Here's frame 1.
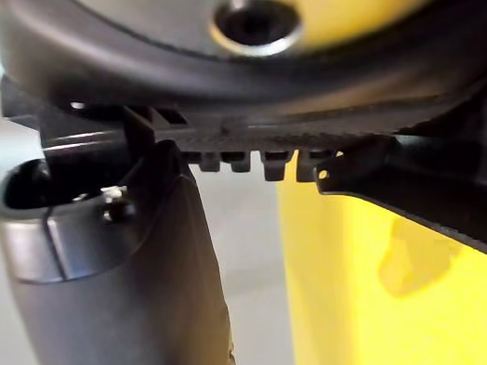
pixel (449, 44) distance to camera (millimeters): 51
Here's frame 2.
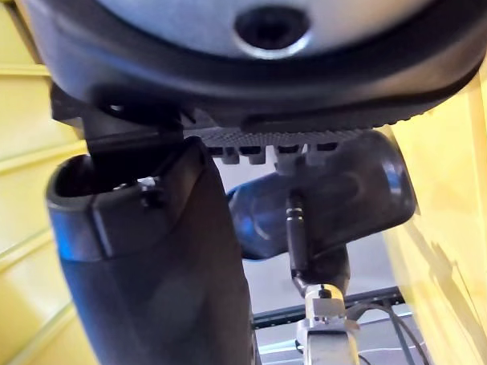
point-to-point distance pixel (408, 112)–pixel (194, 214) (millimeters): 60
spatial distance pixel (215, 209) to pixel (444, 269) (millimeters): 282
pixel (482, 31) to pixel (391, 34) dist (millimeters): 18
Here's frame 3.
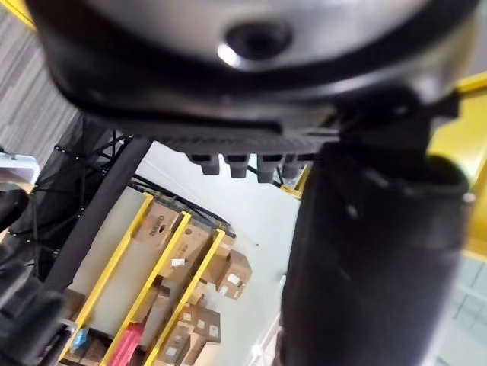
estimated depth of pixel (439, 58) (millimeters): 44
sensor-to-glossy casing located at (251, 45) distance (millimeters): 44
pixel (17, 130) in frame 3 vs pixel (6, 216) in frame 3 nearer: pixel (6, 216) in frame 3
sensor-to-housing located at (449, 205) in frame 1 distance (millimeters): 77
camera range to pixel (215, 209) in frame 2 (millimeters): 74
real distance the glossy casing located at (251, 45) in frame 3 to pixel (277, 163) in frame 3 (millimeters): 84
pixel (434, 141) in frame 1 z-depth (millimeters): 90
